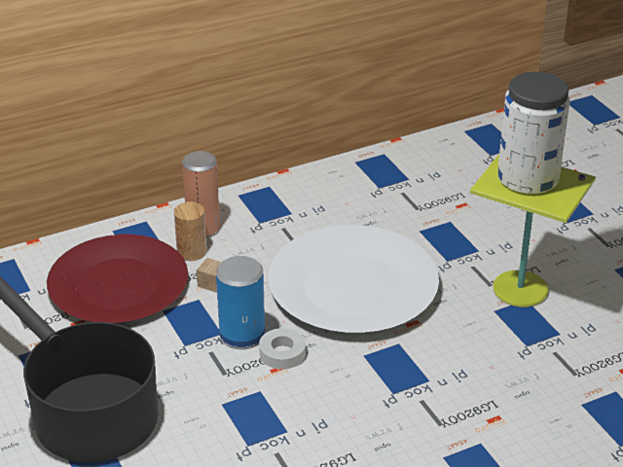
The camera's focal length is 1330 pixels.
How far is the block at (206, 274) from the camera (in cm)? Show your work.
True size ≈ 4.7 cm
Edges: (205, 288), (209, 258)
Size in pixels = √((209 − 205)² + (288 − 258)²) = 30 px
Distance from the camera = focal length × true size / size in pixels = 1330 × 4.7 / 30 = 208.4 cm
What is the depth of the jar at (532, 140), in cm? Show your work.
True size ≈ 16.9 cm
Edges: (527, 194), (540, 72)
Size in pixels = √((540 − 527)² + (194 − 72)²) = 123 px
Distance from the camera = focal length × true size / size in pixels = 1330 × 16.9 / 123 = 182.7 cm
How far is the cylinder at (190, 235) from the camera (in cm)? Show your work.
True size ≈ 9.1 cm
Edges: (188, 202), (192, 260)
Size in pixels = √((192 − 188)² + (260 − 202)²) = 58 px
Distance from the camera = focal length × true size / size in pixels = 1330 × 9.1 / 58 = 208.7 cm
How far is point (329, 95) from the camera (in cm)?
258.3
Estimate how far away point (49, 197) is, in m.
2.417
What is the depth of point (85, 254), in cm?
205.1
